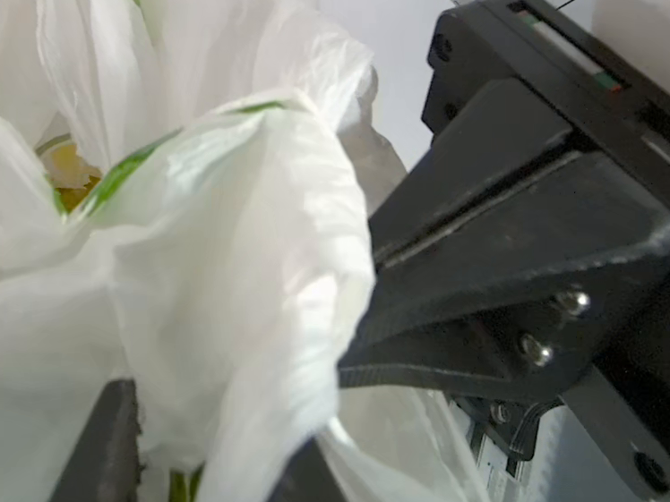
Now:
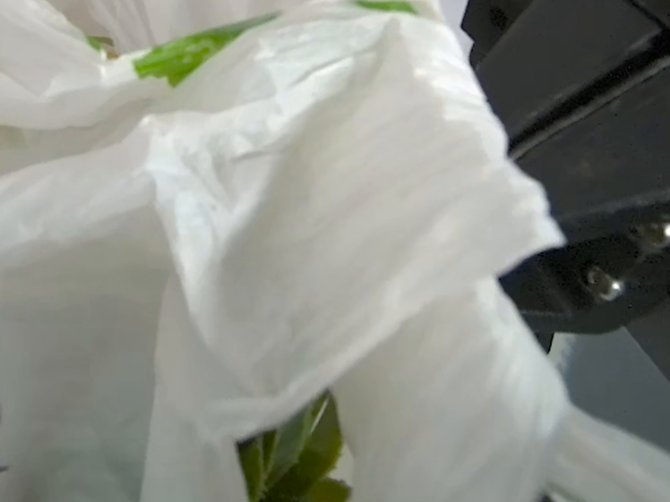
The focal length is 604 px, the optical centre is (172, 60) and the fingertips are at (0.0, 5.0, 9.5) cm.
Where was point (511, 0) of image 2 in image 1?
[458, 97]
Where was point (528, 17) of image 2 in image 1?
[465, 113]
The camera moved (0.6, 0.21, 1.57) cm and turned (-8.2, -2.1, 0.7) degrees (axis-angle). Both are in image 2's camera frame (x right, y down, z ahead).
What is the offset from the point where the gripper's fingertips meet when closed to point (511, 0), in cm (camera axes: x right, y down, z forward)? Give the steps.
In image 1: (458, 97)
Lens distortion: small, but non-square pixels can throw off triangulation
Depth by eye ≈ 14.3 cm
Right of the camera = (x - centre x) · depth / focal length = (511 - 172) · 14.3 / 604 = 8.0 cm
Down from the camera = (y - centre y) · depth / focal length = (0 - 60) · 14.3 / 604 = -1.4 cm
From the fingertips = (right, down, depth) - fingertips = (8.0, -1.4, 14.3) - (0.0, 5.0, 9.5) = (8.0, -6.4, 4.8) cm
Would the fingertips close on that exact spot? no
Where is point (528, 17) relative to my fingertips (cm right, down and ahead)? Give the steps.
In image 1: (465, 113)
Lens distortion: small, but non-square pixels can throw off triangulation
Depth by eye ≈ 11.9 cm
Right of the camera = (x - centre x) · depth / focal length = (528 - 172) · 11.9 / 604 = 7.0 cm
Down from the camera = (y - centre y) · depth / focal length = (17 - 60) · 11.9 / 604 = -0.8 cm
From the fingertips = (right, down, depth) - fingertips = (7.0, -0.8, 11.9) - (0.0, 5.0, 9.5) = (7.0, -5.8, 2.4) cm
Would the fingertips close on that exact spot? no
